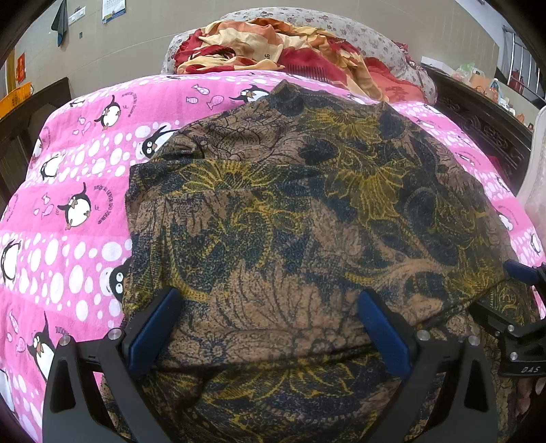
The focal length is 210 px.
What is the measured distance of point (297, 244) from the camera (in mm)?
122

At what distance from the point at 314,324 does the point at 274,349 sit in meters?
0.02

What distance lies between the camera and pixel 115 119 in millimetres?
175

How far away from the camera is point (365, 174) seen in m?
0.16

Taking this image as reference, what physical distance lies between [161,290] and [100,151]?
197mm

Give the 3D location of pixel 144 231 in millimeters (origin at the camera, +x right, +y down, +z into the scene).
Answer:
(-78, 2, 114)

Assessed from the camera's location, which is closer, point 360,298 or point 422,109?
point 360,298

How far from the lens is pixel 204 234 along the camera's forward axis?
121 mm

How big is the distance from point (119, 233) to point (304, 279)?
0.14 meters

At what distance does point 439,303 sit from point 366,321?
0.06 metres

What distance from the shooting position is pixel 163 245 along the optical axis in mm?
111

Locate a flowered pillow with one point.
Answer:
(375, 37)

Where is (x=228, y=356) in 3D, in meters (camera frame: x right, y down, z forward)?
(-0.018, 0.057, 0.079)

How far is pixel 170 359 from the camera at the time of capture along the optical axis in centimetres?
7.5

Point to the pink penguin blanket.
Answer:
[68,212]

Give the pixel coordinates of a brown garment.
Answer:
(273, 212)

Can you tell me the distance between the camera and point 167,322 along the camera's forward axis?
8.4 centimetres

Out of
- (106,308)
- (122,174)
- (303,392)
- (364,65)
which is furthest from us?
(364,65)

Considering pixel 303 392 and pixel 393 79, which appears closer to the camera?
pixel 303 392

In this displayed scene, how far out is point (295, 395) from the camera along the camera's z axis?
7.2 centimetres
